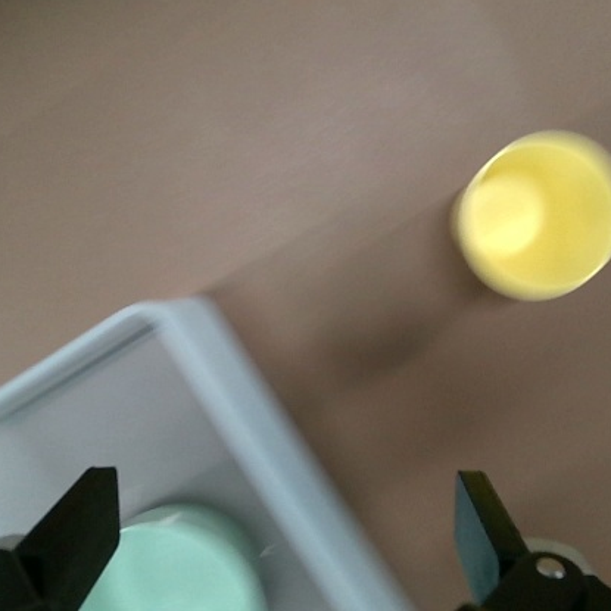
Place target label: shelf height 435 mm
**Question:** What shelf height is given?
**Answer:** 435 mm

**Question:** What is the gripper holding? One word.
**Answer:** Nothing

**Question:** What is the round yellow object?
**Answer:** A yellow cup

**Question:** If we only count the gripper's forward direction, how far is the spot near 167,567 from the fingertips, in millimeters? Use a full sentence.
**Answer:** Looking down the gripper's axis, the fingertips are behind the spot near 167,567 by 173 millimeters.

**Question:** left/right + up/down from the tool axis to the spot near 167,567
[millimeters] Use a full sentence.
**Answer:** To aim the arm at the spot near 167,567, jog it 88 millimeters to the left and 140 millimeters down.

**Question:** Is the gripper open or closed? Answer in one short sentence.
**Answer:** The gripper is open.

